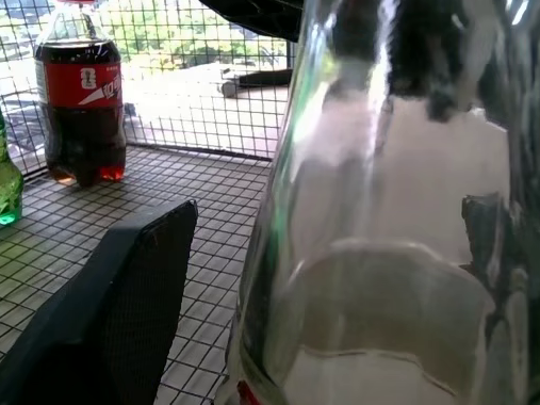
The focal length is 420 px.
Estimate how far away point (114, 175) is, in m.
0.371
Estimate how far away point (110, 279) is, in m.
0.063
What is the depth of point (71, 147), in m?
0.342
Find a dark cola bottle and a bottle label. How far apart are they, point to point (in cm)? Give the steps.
Dark cola bottle: pixel (76, 54), depth: about 31.7 cm
Bottle label: pixel (83, 86), depth: about 32.3 cm
Gap across the image: about 2.3 cm
Depth gap = 32.3 - 31.7 = 0.6 cm
Distance = sqrt(gap across the image^2 + depth gap^2) = sqrt(2.3^2 + 0.6^2) = 2.4 cm
